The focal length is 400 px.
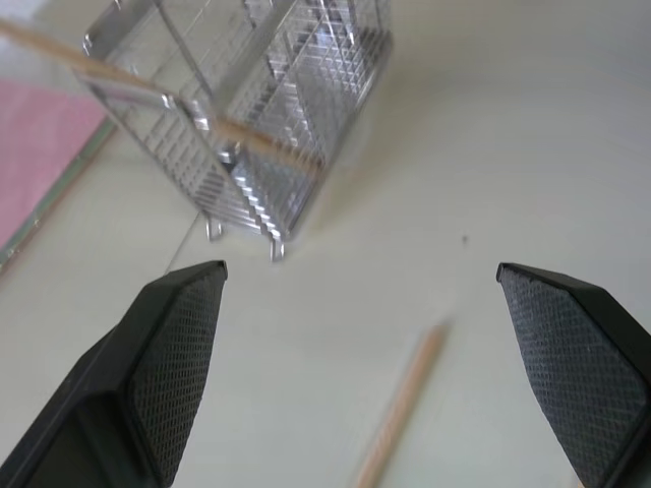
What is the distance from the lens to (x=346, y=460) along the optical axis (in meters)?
0.22

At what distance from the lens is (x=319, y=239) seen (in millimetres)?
292

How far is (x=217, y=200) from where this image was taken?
0.29 m

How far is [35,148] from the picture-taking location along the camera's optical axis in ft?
1.36

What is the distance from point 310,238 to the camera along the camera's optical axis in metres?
0.29

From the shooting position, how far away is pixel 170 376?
69mm

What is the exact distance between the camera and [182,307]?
0.244 feet

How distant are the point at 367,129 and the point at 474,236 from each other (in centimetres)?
12.5

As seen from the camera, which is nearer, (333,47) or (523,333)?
(523,333)

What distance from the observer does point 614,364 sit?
0.06 metres

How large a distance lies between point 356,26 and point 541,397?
0.969 feet

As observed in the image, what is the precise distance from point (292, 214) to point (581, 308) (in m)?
0.24

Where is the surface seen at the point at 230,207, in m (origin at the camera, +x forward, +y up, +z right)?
(0.298, 0.027, -0.070)

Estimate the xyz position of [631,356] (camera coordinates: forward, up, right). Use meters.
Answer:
(0.061, -0.017, 0.047)

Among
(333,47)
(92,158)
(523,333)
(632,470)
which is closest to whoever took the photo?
(632,470)

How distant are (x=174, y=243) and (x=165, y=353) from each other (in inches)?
10.57

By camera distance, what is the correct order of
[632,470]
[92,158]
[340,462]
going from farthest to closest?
1. [92,158]
2. [340,462]
3. [632,470]

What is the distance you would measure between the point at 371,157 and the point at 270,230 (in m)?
0.10

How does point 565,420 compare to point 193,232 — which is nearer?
point 565,420

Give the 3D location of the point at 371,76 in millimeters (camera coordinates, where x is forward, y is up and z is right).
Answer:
(331, 138, 39)

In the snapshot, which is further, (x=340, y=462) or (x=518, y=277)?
(x=340, y=462)

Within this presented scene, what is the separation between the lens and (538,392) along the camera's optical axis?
86 millimetres

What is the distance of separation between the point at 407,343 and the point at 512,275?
159mm
